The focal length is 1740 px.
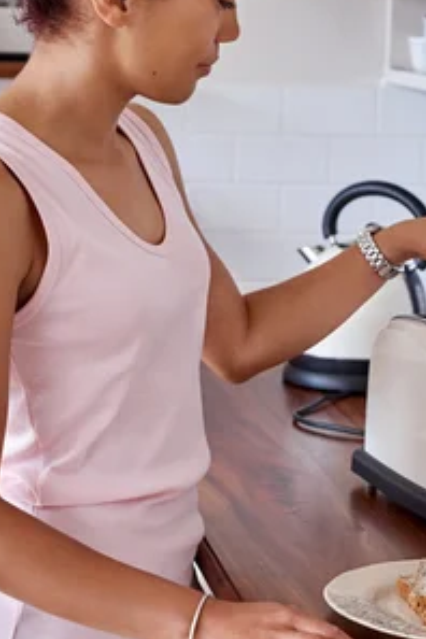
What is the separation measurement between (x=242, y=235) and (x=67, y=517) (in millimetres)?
1975

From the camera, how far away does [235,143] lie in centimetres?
353

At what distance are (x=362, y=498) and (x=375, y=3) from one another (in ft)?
5.52

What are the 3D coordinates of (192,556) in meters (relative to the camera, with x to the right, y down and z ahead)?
(-0.02, 0.24, 1.78)

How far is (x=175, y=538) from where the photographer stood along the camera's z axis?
1.72 m

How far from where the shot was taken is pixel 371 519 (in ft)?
6.61

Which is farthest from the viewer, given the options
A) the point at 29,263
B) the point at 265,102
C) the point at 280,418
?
the point at 265,102

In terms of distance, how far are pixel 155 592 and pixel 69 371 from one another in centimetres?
23

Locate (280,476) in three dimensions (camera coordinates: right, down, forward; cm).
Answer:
(9, 20, 220)

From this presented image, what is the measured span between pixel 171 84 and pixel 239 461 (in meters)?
0.77

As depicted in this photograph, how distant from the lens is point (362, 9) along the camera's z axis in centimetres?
354

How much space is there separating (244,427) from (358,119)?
1260 millimetres

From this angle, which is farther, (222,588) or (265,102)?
(265,102)

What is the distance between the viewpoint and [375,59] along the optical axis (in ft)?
11.7

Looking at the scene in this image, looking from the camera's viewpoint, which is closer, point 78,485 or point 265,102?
point 78,485

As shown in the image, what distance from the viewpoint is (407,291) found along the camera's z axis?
2.59 metres

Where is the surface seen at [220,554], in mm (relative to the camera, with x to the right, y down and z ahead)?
(8, 251, 1865)

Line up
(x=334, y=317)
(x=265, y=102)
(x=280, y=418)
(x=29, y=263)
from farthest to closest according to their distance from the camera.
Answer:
(x=265, y=102), (x=280, y=418), (x=334, y=317), (x=29, y=263)

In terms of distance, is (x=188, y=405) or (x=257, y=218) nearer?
(x=188, y=405)

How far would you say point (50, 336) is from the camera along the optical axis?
1575mm

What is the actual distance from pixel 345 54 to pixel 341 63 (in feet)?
0.06

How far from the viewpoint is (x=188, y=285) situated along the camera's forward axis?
66.8 inches

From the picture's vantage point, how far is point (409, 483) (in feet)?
6.58
